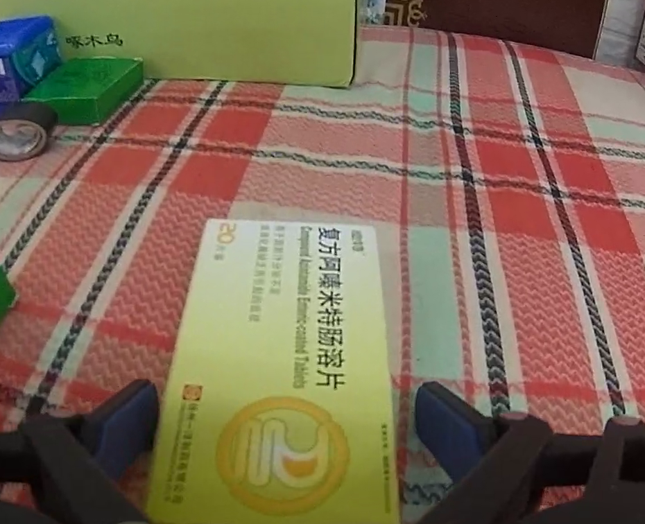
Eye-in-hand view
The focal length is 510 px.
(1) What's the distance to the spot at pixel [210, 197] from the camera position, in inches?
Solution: I'd estimate 9 in.
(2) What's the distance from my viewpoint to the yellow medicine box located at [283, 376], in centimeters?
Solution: 15 cm or so.
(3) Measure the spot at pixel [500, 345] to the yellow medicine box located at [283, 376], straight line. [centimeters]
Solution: Somewhere around 9 cm.
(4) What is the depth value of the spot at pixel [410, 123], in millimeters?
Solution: 298 mm, roughly.
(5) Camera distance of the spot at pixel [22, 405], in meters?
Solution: 0.15 m, roughly.
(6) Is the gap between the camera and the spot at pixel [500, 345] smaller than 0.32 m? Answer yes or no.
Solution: yes
